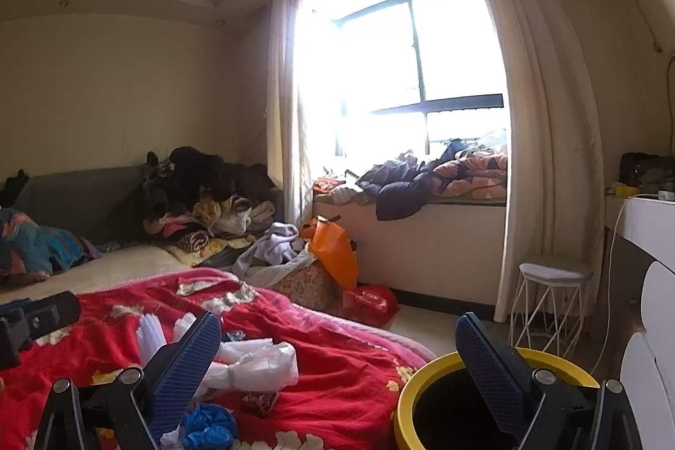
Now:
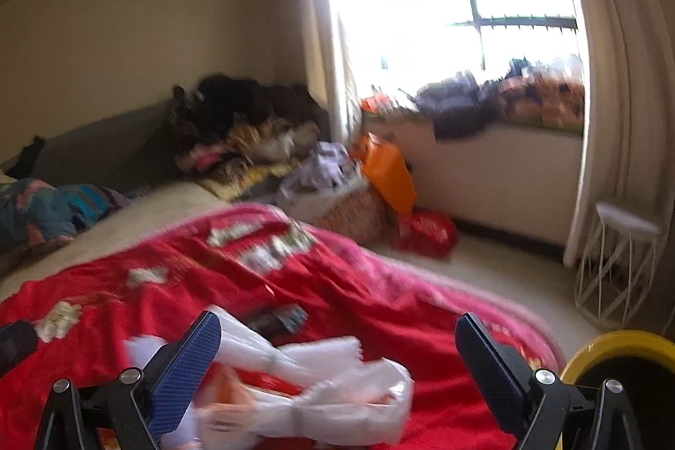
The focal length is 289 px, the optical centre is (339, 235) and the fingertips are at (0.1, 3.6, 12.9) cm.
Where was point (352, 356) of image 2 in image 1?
[266, 346]
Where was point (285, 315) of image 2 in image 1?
[231, 334]
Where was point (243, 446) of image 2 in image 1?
[198, 396]
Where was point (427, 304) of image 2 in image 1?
[329, 332]
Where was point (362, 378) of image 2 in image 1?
[268, 350]
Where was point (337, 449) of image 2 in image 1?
[255, 400]
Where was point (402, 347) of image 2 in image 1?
[303, 352]
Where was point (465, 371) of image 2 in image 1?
[346, 367]
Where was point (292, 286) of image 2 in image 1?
[237, 319]
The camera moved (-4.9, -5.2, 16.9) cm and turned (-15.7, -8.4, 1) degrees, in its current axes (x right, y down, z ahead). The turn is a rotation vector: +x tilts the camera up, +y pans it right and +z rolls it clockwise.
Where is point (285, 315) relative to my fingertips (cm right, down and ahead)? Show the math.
Match in image 1: (231, 334)
Lens distortion: too large to triangulate
Depth ~ 31.8 cm
Right of the camera ~ -6.1 cm
Down from the camera ~ 9.2 cm
Offset = (right, down, depth) - fingertips = (-6.1, 9.2, 31.8) - (0.1, 3.6, 12.9) = (-6.2, 5.6, 18.9) cm
Is that point where the fingertips would close? no
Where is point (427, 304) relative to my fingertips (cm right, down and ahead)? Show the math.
Match in image 1: (329, 332)
Lens distortion: too large to triangulate
Depth ~ 31.9 cm
Right of the camera ~ 10.3 cm
Down from the camera ~ 8.1 cm
Offset = (right, down, depth) - fingertips = (10.3, 8.1, 31.9) - (0.1, 3.6, 12.9) = (10.2, 4.5, 19.0) cm
Is that point where the fingertips would close? no
